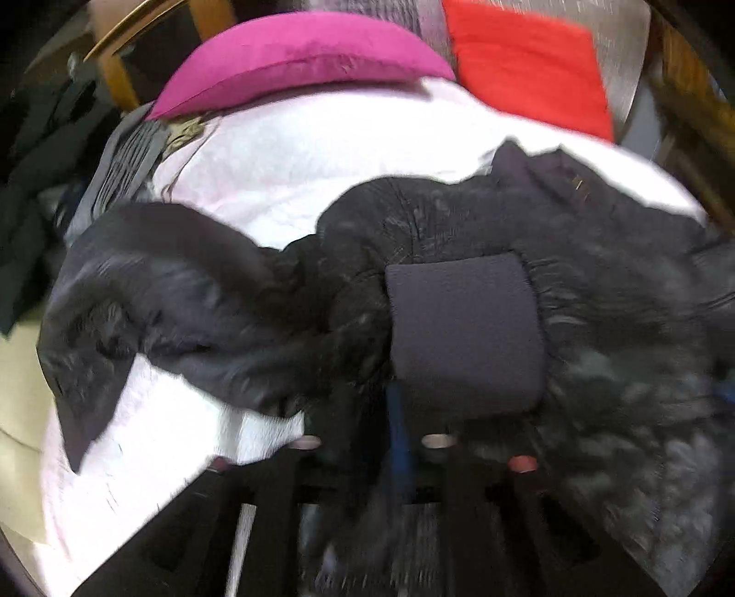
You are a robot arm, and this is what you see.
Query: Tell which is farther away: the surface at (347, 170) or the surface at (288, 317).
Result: The surface at (347, 170)
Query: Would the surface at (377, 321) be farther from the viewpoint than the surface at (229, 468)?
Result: Yes
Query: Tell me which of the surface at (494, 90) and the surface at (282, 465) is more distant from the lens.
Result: The surface at (494, 90)
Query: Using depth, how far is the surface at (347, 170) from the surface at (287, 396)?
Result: 0.257 m
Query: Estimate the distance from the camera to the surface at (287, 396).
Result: 0.158 m
